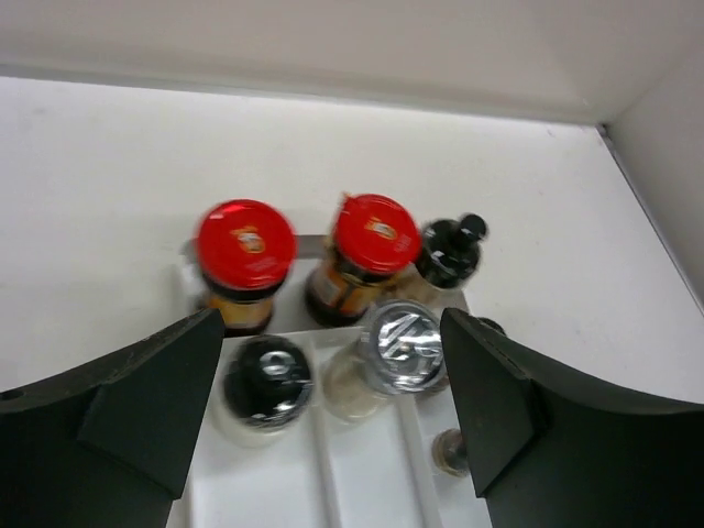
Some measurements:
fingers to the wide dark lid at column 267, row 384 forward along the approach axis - 28 millimeters
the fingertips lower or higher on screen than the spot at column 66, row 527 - higher
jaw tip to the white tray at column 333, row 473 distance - 253 millimeters
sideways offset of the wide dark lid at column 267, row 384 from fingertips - 41 millimeters left
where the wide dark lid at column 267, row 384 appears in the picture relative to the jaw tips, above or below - below
